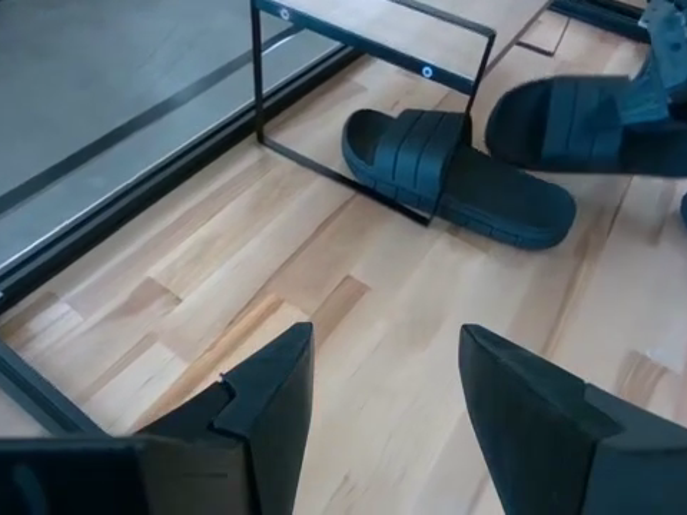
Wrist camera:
**Estimate the distance between the camera and the black slide at 613,122. Give it in m. Leave out the unit.**
0.356

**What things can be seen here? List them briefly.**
Dark slide sandals, a thin black metal frame stand, a wood-grain surface, gripper fingers

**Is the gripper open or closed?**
The gripper is open, with a gap between its two fingers.

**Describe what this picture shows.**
A gripper with two dark fingers is over a light wood-grain surface where dark slide sandals sit by a thin black metal frame stand.

